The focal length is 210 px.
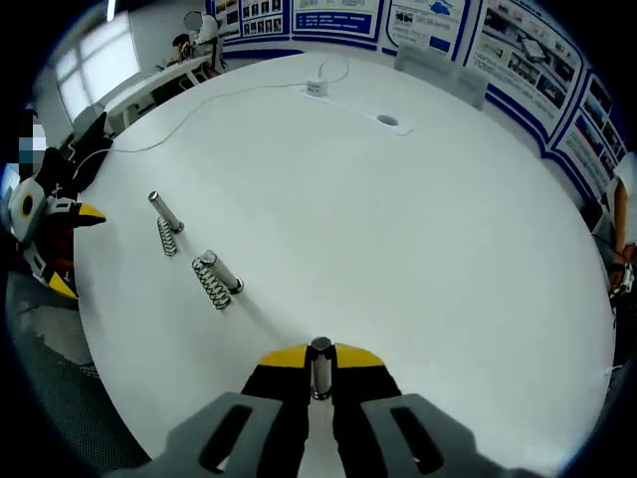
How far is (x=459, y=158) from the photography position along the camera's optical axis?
296 millimetres

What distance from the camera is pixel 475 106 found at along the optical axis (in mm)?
584

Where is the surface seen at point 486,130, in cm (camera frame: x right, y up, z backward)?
(49.2, 34.4, -41.5)

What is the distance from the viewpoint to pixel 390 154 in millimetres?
274

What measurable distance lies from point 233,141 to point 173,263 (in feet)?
0.676

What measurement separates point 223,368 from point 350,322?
0.115 m

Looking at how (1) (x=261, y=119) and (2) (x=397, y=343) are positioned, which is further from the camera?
(1) (x=261, y=119)

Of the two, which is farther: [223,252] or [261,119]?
[261,119]

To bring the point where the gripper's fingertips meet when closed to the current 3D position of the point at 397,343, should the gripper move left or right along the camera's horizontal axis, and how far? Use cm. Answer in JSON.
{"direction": "right", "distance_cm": 5.9}

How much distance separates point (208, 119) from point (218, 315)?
381mm

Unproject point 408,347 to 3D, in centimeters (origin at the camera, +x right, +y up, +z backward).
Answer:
(7.3, -8.7, -15.4)

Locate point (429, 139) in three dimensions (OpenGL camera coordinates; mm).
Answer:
(196, 193, -314)

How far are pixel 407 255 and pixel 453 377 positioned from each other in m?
0.133

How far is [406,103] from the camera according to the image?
1.318 feet

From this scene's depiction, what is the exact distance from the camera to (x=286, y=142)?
27.5 cm

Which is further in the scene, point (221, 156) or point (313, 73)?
point (313, 73)

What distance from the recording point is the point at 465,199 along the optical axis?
24.4cm

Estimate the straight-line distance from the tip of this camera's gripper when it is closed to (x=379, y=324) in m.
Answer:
0.058

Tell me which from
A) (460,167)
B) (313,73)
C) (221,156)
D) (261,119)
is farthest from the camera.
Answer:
(313,73)

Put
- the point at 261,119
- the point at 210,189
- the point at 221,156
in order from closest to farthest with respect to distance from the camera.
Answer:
the point at 210,189
the point at 221,156
the point at 261,119

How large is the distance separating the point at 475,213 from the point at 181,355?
14.94 inches

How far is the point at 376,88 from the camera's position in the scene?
437 millimetres

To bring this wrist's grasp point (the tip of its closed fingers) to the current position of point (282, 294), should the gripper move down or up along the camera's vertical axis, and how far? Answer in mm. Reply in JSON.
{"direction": "up", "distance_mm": 20}

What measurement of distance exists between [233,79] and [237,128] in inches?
16.15

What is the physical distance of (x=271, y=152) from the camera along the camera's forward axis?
0.860 ft

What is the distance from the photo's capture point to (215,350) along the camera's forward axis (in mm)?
144

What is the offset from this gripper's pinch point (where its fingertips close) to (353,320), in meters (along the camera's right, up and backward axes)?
(0.022, 0.000, -0.039)
